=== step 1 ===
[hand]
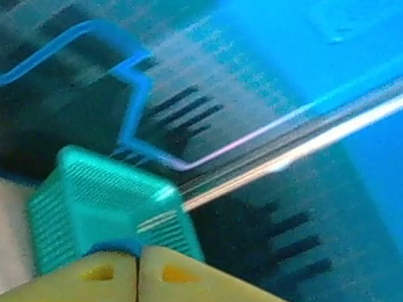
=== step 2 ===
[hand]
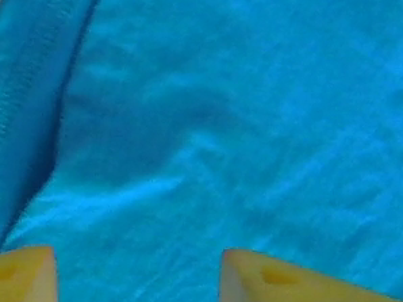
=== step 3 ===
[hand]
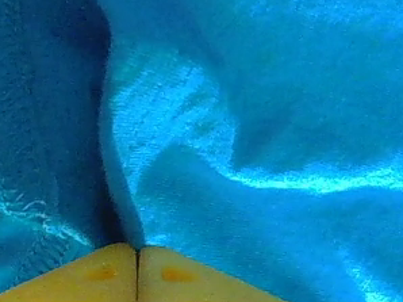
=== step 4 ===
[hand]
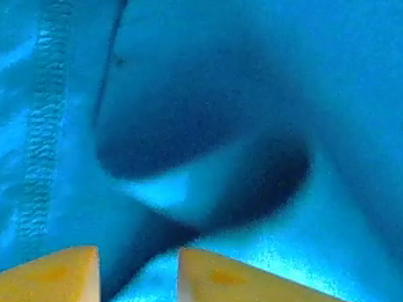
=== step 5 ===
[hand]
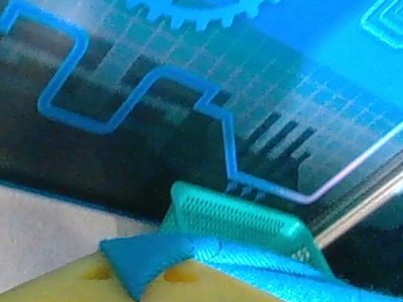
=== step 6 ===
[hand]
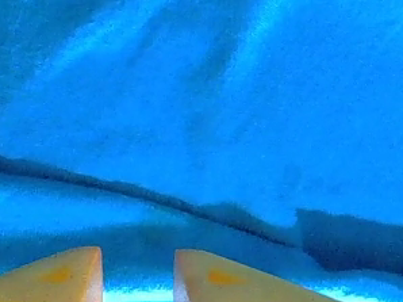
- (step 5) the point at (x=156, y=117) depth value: 80 cm
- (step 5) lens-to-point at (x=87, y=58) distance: 68 cm
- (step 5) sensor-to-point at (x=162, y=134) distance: 83 cm
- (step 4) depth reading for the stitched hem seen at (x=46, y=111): 14 cm
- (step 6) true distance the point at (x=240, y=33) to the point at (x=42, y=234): 7 cm
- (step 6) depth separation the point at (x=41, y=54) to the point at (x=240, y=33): 3 cm
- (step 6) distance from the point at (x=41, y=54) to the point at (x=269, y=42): 7 cm
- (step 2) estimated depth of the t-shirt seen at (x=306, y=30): 20 cm
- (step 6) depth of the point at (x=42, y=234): 14 cm
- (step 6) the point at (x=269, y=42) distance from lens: 15 cm
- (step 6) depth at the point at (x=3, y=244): 13 cm
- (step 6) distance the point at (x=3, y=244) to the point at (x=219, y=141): 7 cm
